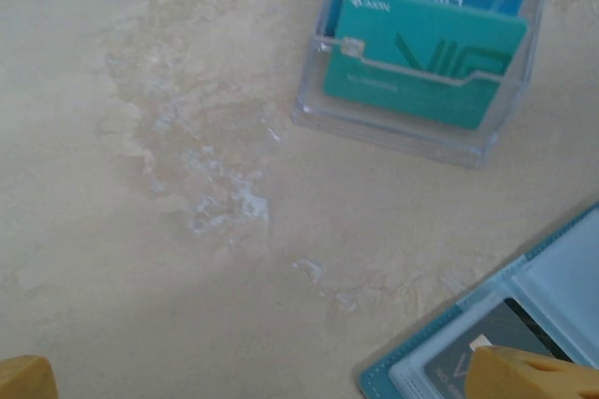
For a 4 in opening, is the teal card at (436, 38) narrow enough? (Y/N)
Y.
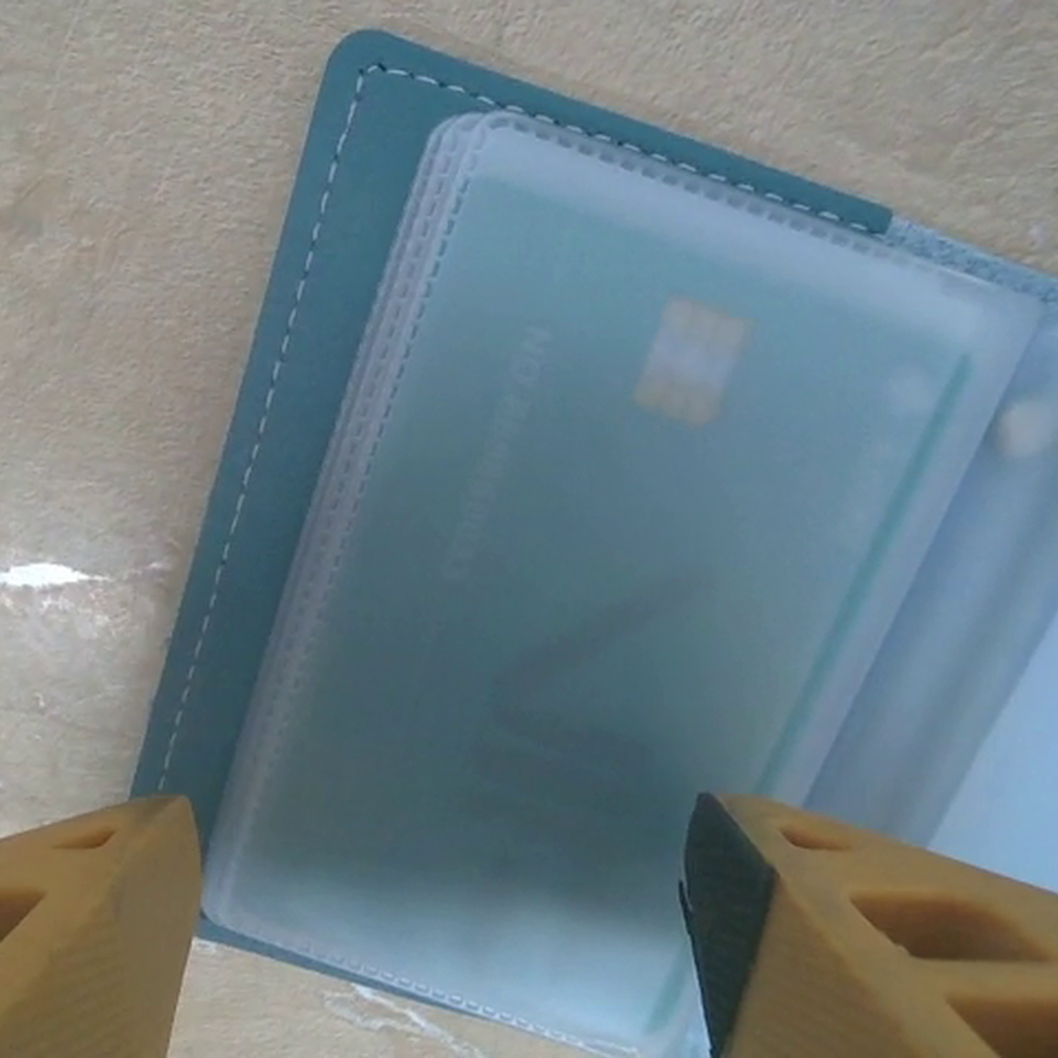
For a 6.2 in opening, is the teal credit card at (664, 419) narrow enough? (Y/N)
Y.
